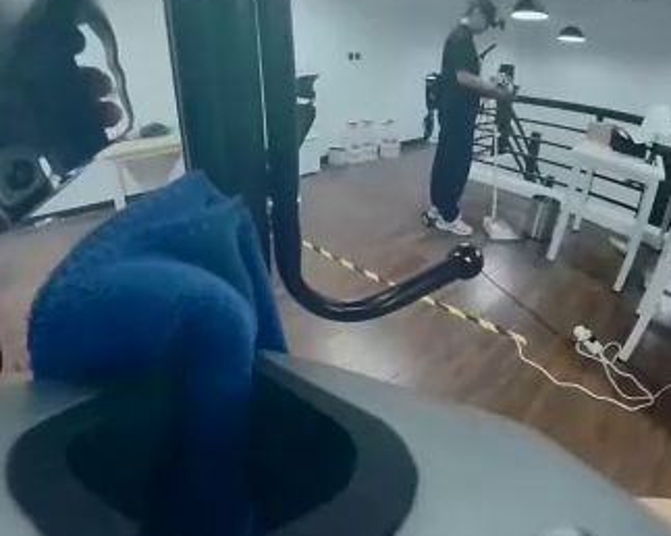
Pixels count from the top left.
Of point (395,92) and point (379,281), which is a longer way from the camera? Point (395,92)
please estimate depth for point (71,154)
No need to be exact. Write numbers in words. Eleven centimetres
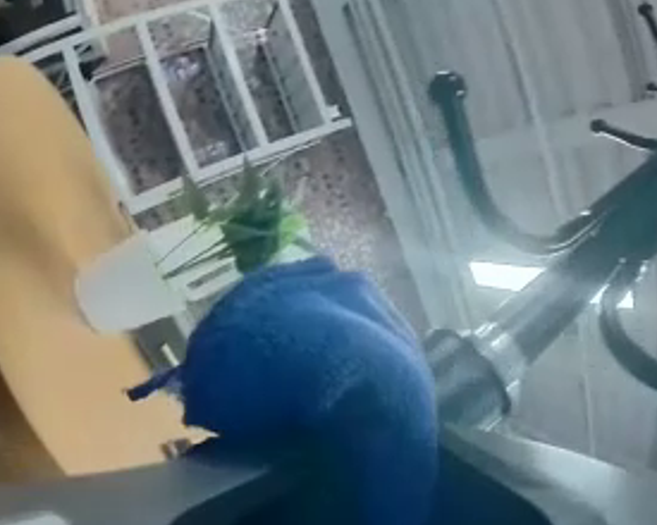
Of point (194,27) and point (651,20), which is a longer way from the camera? Point (194,27)
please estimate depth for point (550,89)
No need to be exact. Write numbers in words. One hundred seventy-eight centimetres
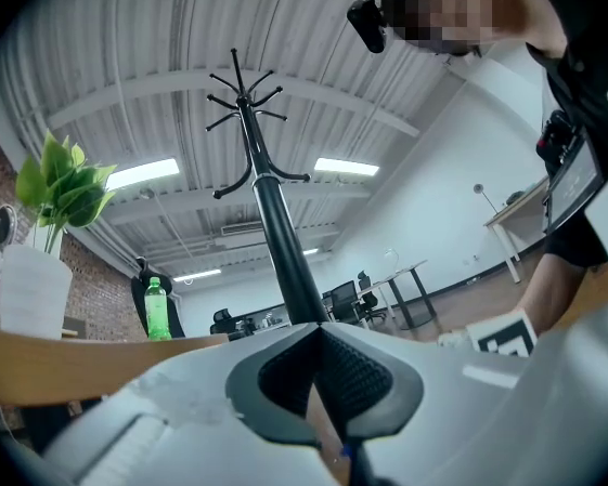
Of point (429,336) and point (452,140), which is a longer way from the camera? Point (452,140)
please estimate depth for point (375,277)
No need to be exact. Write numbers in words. Four hundred eighteen centimetres
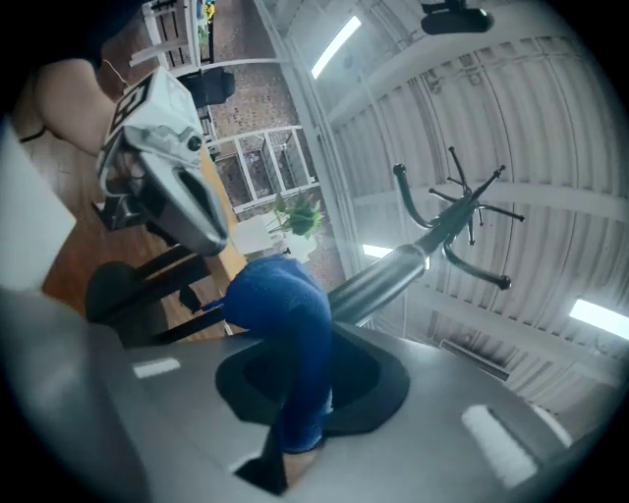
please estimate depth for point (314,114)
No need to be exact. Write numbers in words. Two hundred twenty-four centimetres
